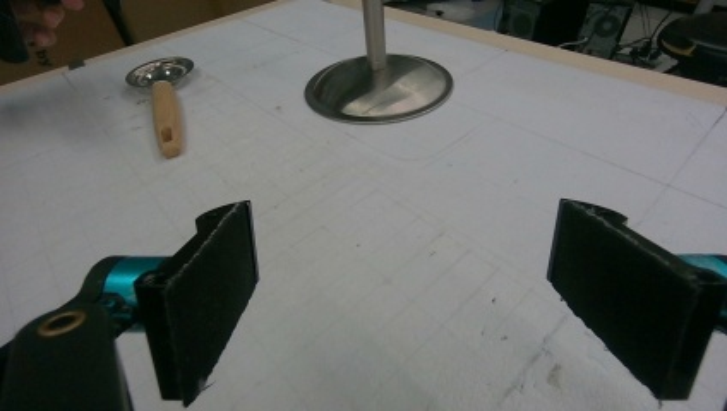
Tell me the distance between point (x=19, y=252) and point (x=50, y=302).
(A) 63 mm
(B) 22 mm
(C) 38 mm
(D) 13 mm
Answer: (A) 63 mm
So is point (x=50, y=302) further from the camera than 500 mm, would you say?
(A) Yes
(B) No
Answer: (B) No
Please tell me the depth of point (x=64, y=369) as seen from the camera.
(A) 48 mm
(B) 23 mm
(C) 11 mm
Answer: (A) 48 mm
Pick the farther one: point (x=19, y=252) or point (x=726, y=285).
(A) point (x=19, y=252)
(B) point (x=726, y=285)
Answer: (A) point (x=19, y=252)
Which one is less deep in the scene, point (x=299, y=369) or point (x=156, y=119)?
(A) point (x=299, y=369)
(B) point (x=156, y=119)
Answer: (A) point (x=299, y=369)
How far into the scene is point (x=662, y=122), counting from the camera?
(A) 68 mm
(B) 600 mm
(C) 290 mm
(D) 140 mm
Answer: (C) 290 mm
